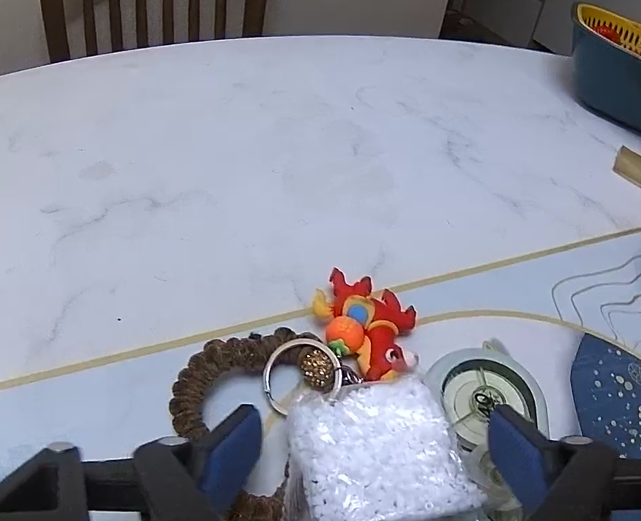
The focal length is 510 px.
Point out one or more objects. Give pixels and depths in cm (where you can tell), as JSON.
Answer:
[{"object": "clear oval case", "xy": [484, 397]}, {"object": "brown bead bracelet", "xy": [205, 384]}, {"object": "red dragon keychain", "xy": [366, 329], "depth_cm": 20.6}]

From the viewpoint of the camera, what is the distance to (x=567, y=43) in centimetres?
218.6

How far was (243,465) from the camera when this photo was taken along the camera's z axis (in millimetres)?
128

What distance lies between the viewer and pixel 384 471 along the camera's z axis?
150 mm

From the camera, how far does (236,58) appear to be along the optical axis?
400mm

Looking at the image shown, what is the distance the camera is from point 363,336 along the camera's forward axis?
20.3 centimetres

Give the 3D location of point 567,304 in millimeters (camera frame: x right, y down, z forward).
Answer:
(128, 22, 244)

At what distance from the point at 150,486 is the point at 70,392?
0.123 metres

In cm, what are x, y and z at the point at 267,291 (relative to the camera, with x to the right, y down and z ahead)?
(-2.4, 1.4, 23.1)

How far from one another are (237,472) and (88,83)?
0.340 meters

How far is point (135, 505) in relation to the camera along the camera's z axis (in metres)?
0.088

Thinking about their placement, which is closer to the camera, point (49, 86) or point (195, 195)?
point (195, 195)

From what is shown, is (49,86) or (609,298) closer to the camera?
(609,298)

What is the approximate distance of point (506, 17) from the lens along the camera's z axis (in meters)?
2.533

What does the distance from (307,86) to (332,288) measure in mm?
201

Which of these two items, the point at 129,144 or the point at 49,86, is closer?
the point at 129,144

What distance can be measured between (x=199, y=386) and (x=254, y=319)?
1.80 inches

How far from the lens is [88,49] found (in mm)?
887
